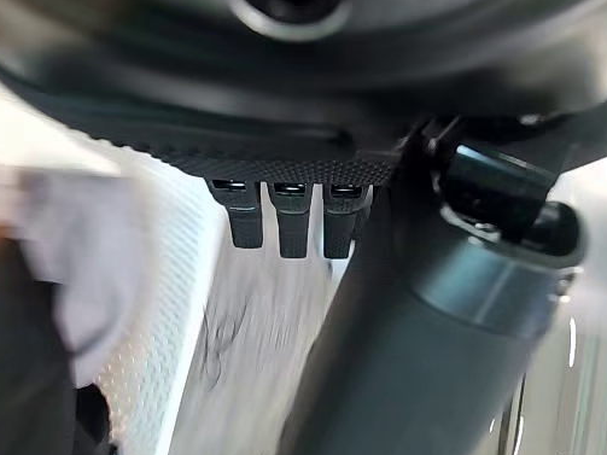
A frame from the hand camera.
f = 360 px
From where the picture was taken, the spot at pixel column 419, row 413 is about 7.1 centimetres away.
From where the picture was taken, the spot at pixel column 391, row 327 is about 6.7 centimetres away.
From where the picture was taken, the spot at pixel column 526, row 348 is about 6.4 centimetres away.
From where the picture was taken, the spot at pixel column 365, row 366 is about 7.1 centimetres away.
